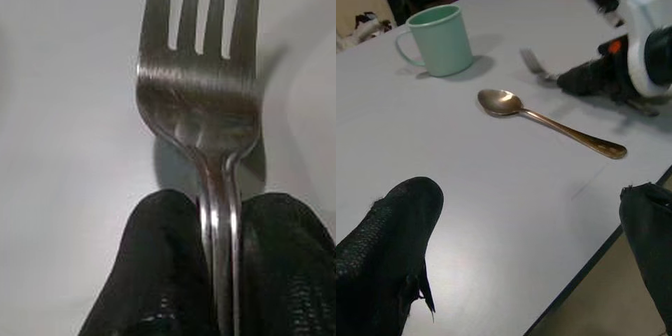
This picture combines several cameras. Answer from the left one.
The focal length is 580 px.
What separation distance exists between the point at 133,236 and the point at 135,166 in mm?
35

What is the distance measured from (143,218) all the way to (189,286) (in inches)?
0.87

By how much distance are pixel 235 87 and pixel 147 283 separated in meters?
0.06

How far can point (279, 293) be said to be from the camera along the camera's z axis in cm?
7.1

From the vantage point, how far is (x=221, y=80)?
0.384ft

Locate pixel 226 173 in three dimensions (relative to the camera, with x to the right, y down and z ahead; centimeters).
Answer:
(1.0, 0.1, 10.4)

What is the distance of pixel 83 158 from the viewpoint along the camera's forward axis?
12.4cm

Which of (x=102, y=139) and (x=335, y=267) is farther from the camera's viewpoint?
(x=102, y=139)

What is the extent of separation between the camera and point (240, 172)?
0.392 ft

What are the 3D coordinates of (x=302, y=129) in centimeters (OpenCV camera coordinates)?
(2.8, -0.8, 12.3)

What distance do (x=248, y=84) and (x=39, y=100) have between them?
0.05 meters

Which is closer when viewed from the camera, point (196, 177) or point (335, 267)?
point (335, 267)

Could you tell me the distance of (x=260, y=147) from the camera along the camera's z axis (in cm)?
12.2

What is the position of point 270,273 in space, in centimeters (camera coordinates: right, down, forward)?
(1.3, 1.4, 7.5)

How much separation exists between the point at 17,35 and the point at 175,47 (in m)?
0.04

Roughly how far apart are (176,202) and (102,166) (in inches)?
1.18

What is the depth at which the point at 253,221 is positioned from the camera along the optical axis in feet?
0.29

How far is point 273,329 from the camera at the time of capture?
2.67 inches

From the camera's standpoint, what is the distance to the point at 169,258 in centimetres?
7.6

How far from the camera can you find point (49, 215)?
0.390 feet
